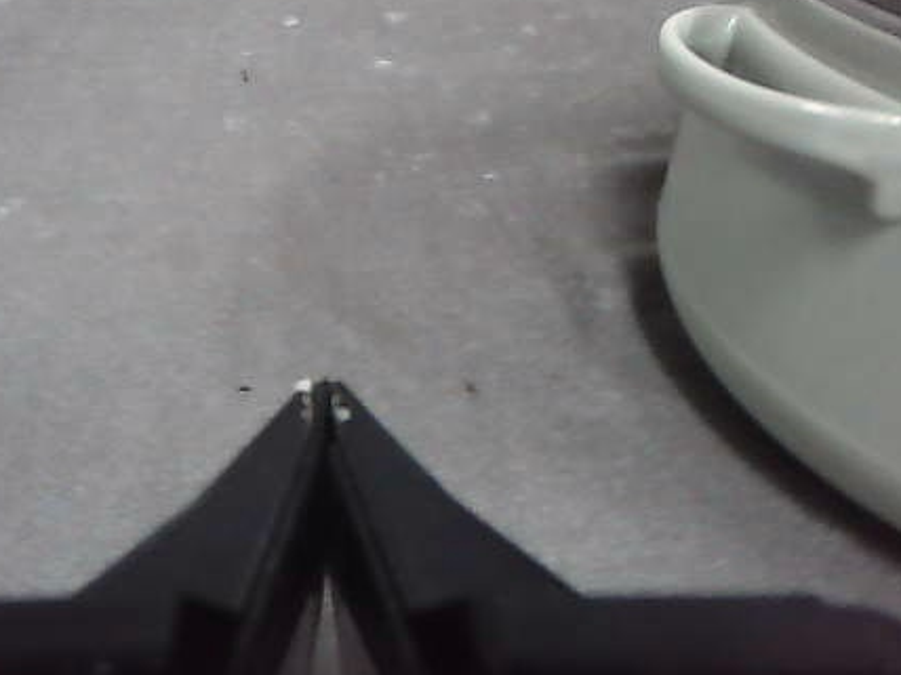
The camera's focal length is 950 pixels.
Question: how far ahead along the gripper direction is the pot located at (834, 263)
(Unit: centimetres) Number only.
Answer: 9.6

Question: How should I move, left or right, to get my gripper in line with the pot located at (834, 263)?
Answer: right

